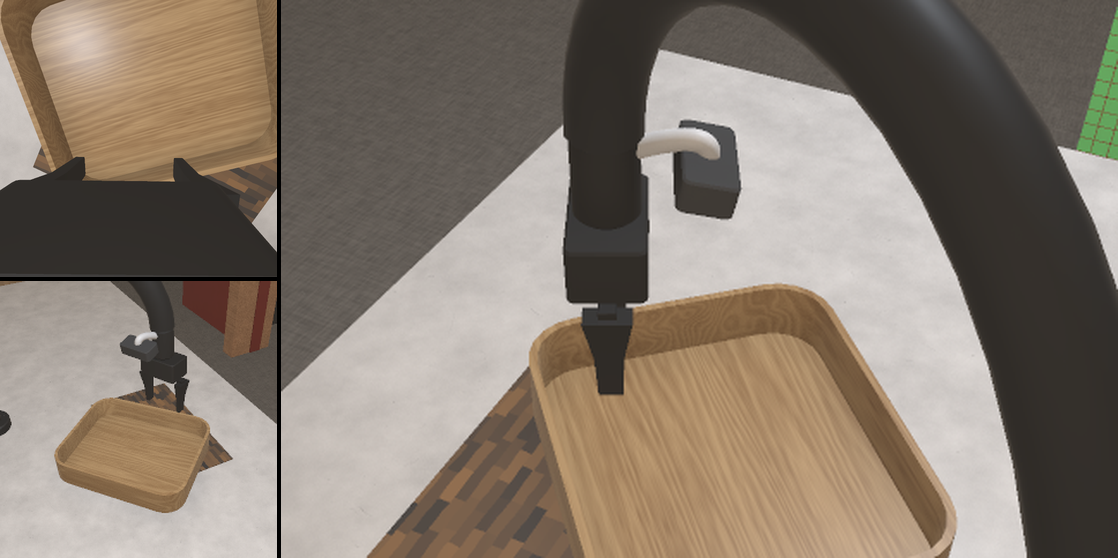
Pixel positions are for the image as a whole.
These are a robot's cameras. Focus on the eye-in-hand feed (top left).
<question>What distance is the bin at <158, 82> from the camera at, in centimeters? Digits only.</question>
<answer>24.3</answer>
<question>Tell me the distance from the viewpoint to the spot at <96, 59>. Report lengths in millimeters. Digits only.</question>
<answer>241</answer>
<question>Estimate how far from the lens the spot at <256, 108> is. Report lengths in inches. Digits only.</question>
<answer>9.6</answer>
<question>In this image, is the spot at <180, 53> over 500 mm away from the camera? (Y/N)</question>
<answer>N</answer>
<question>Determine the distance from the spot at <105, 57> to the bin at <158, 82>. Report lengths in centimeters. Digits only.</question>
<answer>7.5</answer>
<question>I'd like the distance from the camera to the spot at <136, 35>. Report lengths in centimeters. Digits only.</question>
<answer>23.3</answer>
